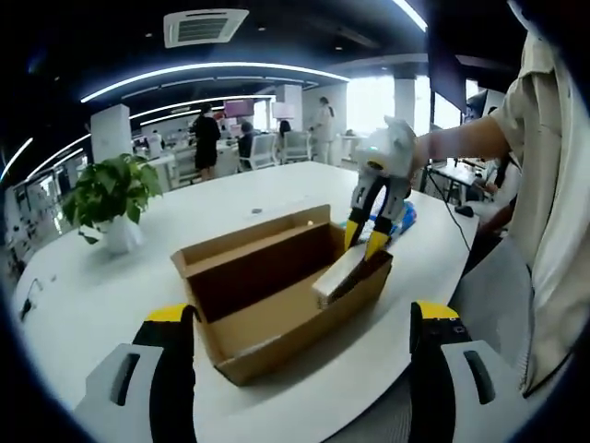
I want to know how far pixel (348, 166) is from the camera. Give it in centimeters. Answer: It's roughly 452.8 centimeters from the lens.
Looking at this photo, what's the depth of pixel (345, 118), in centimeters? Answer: The camera is 510.9 centimeters from pixel (345, 118).
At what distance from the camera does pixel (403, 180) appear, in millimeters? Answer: I'd estimate 248 millimeters.
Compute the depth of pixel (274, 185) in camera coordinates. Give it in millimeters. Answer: About 892 millimeters.
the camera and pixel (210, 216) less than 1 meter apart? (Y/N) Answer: Y
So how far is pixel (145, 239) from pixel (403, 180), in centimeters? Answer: They're about 71.3 centimeters apart.
